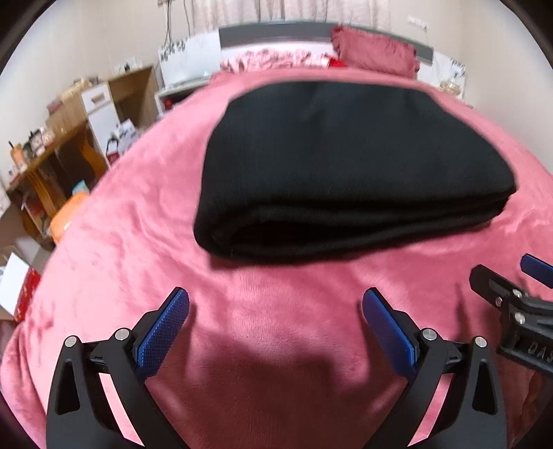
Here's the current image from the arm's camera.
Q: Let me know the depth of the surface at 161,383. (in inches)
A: Approximately 3.4 inches
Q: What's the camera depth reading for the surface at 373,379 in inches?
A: Approximately 3.3 inches
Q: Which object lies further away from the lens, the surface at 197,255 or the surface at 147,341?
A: The surface at 197,255
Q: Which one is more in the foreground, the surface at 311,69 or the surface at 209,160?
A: The surface at 209,160
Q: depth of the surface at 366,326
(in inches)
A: Approximately 4.2 inches
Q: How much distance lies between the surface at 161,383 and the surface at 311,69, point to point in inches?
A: Approximately 49.8 inches
